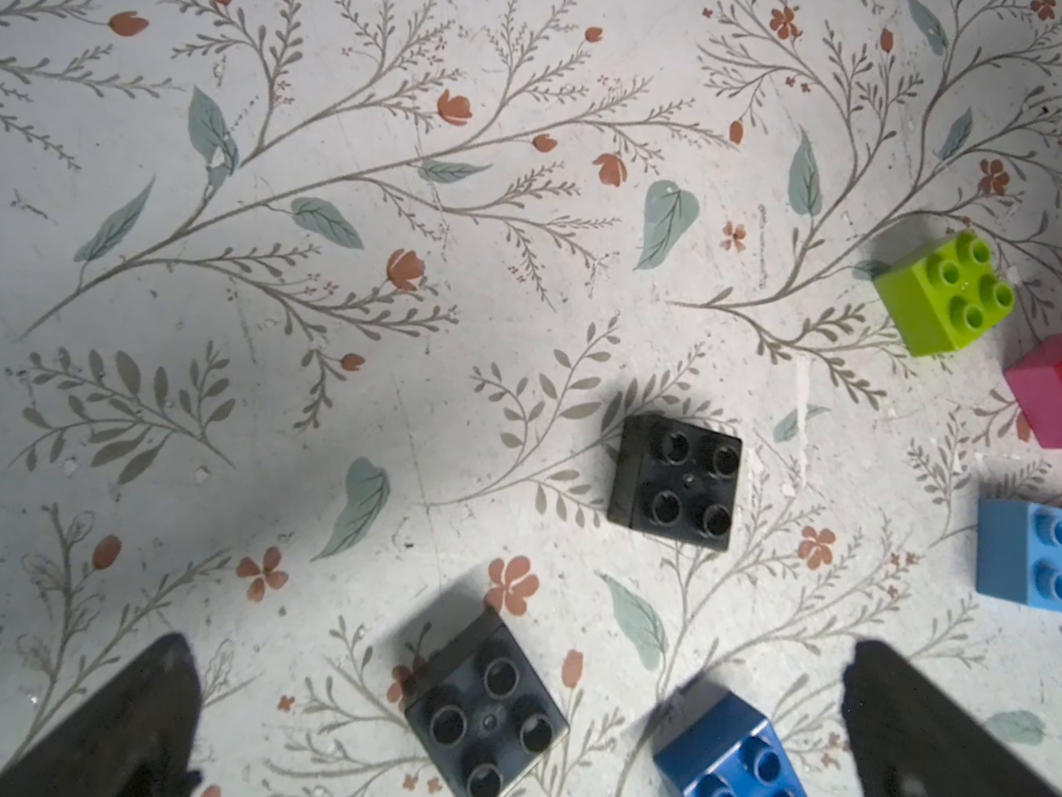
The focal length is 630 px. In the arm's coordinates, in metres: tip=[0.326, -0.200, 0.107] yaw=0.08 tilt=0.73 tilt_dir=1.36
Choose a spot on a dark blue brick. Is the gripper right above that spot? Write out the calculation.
Dark blue brick: at (740, 787)
Going straight down, the gripper lands at: (461, 577)
Gap right in the picture ≈ 0.075 m
Gap up in the picture ≈ -0.051 m
Picture right, in the arm's axes = (cos(yaw), sin(yaw)) = (cos(0.08), sin(0.08)) = (0.997, 0.080)
Picture up, in the arm's axes = (-sin(yaw), cos(yaw)) = (-0.080, 0.997)
Move = gap right × picture right + gap up × picture up = 0.075 × (0.997, 0.080) + (-0.051) × (-0.080, 0.997) = (0.079, -0.045) m
Target = tip + move = (0.326, -0.200) + (0.079, -0.045) = (0.405, -0.245) m
Distance to move = √(0.079² + (-0.045)²) = 0.091 m
Lined up (within 0.02 m)? 0.091 ≥ 0.02, so no
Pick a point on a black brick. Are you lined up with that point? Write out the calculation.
Black brick: at (483, 711)
Going straight down, the gripper lands at: (461, 577)
Gap right in the picture ≈ 0.004 m
Gap up in the picture ≈ -0.027 m
Picture right, in the arm's axes = (cos(yaw), sin(yaw)) = (cos(0.08), sin(0.08)) = (0.997, 0.080)
Picture up, in the arm's axes = (-sin(yaw), cos(yaw)) = (-0.080, 0.997)
Move = gap right × picture right + gap up × picture up = 0.004 × (0.997, 0.080) + (-0.027) × (-0.080, 0.997) = (0.006, -0.027) m
Target = tip + move = (0.326, -0.200) + (0.006, -0.027) = (0.332, -0.227) m
Distance to move = √(0.006² + (-0.027)²) = 0.028 m
Lined up (within 0.02 m)? 0.028 ≥ 0.02, so no
